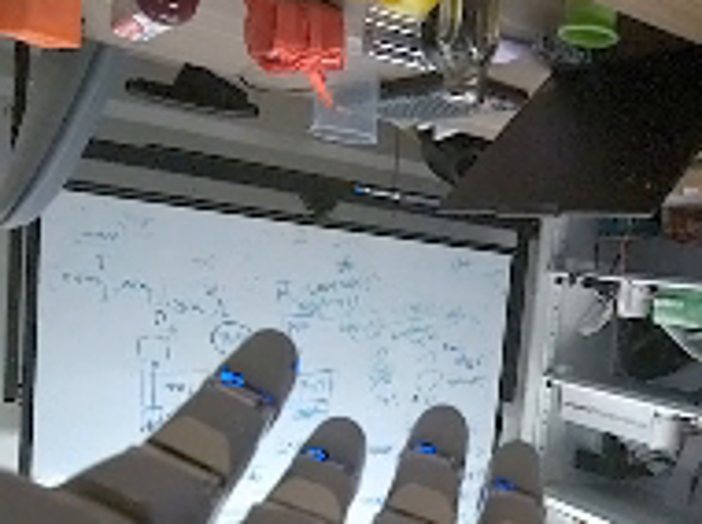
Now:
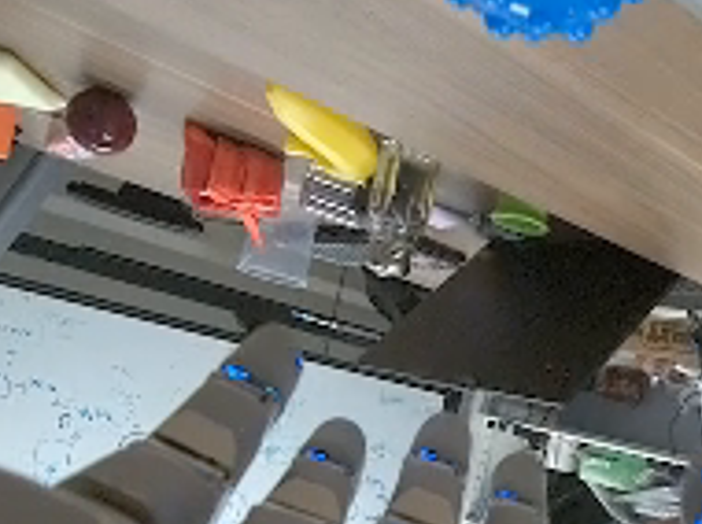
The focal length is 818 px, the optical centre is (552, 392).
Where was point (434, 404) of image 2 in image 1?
[502, 264]
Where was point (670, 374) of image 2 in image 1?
out of view
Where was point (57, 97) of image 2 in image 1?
out of view
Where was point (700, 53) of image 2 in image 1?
out of view
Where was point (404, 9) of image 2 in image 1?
out of view
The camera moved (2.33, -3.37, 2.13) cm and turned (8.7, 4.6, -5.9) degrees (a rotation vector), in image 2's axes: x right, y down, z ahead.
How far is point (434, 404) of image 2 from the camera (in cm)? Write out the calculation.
Match in image 1: (502, 264)
Lens distortion: small, but non-square pixels can throw off triangulation
Estimated depth ≈ 222.3 cm
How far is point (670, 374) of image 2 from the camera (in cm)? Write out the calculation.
Match in image 1: out of view, so can't triangulate
Estimated depth ≈ 208.4 cm
